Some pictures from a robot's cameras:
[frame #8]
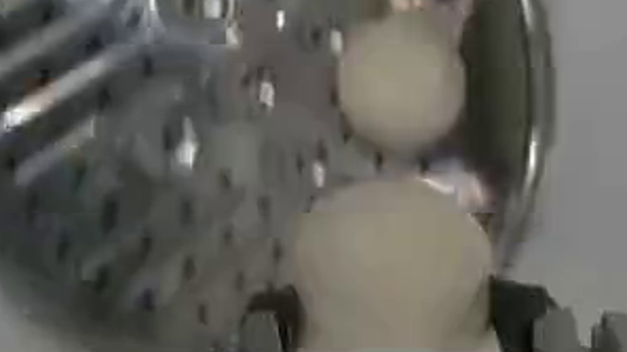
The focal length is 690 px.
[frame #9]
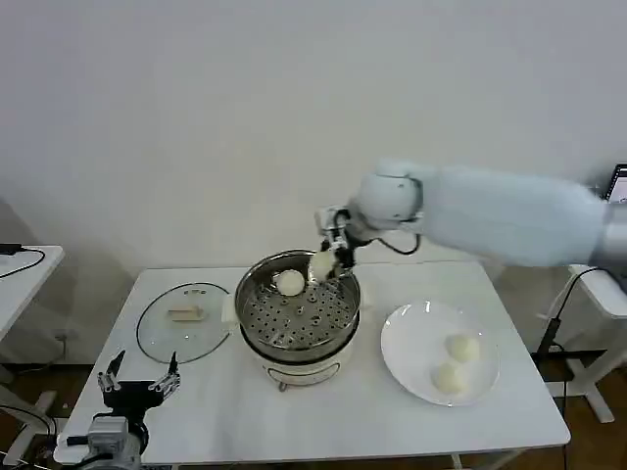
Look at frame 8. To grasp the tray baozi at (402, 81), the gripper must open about 6.8 centimeters.
